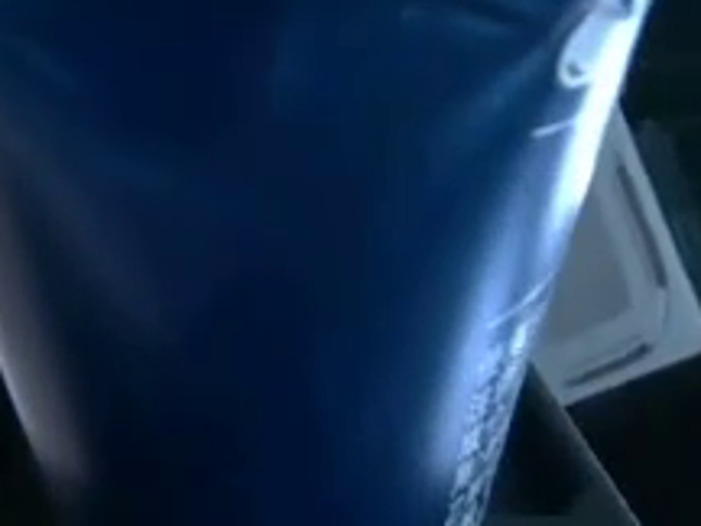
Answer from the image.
**Question:** From this vantage point, how far off is the point at (86, 326)?
**Answer:** Approximately 5.6 cm.

**Question:** i need the depth for the point at (300, 517)
**Answer:** Approximately 6.2 cm.

**Question:** Estimate the distance that separates the point at (264, 394) and the point at (300, 517).
**Answer:** Approximately 0.9 cm.

**Question:** Tell me the distance from the camera to the point at (60, 310).
**Answer:** Approximately 5.5 cm.

**Question:** From the point at (300, 446), how far is the point at (86, 326)?
**Answer:** Approximately 1.4 cm.

